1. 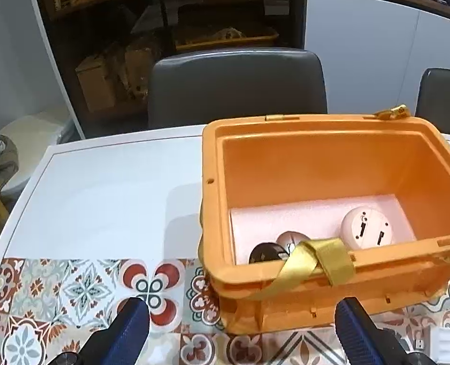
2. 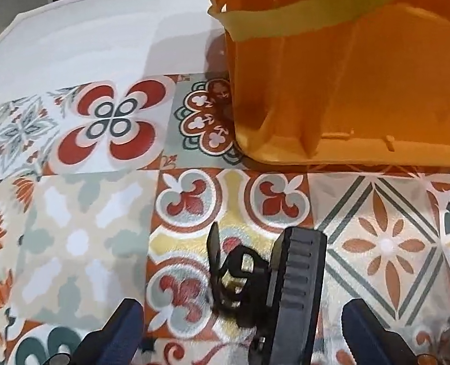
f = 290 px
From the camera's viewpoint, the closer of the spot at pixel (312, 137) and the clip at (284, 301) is the clip at (284, 301).
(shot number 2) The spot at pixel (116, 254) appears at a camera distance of 6.0 inches.
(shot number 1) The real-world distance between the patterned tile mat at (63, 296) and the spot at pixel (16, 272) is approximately 4.7 inches.
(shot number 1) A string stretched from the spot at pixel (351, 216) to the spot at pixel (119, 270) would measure 12.0 inches.
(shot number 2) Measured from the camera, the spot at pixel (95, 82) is 9.3 inches away.
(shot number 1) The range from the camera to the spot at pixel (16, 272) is 14.5 inches.
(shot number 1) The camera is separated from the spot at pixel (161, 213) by 16.8 inches.
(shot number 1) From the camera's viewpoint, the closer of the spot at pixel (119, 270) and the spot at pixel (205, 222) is the spot at pixel (205, 222).
